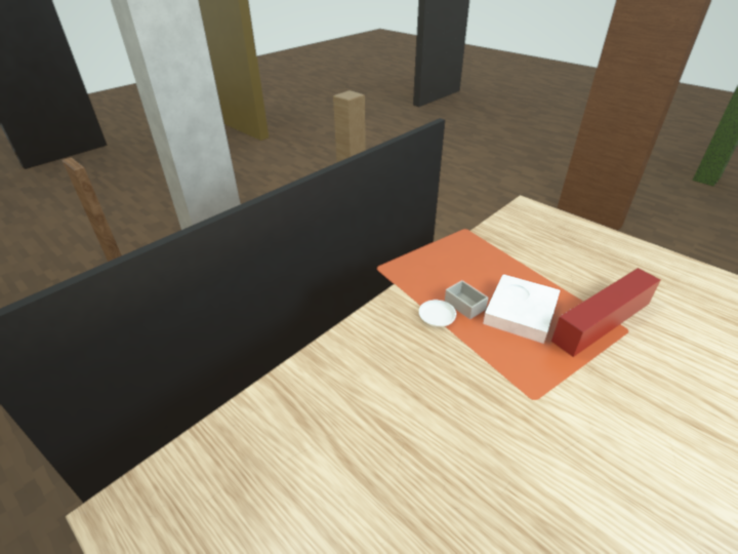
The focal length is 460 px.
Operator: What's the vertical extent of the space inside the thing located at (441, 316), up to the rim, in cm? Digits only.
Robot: 1
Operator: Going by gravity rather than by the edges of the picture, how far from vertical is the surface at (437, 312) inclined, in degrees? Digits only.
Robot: 90
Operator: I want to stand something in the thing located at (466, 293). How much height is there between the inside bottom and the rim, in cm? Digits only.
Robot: 3
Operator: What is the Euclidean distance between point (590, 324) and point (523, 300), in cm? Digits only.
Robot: 14
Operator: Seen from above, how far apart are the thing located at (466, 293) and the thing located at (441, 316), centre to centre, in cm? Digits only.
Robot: 7
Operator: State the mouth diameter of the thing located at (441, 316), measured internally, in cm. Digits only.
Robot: 7
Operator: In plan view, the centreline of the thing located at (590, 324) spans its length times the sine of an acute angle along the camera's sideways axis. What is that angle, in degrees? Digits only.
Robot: 56
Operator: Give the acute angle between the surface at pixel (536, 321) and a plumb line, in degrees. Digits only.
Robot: 89
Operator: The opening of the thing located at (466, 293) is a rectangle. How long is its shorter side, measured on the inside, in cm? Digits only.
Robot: 4
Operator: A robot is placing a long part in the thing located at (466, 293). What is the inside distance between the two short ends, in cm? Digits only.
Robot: 6
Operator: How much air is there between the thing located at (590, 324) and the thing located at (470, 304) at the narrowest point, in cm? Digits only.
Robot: 13
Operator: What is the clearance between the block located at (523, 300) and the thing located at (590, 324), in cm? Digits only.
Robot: 1
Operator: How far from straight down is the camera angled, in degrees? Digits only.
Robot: 51
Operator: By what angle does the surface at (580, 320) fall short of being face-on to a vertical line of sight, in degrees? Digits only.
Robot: 0
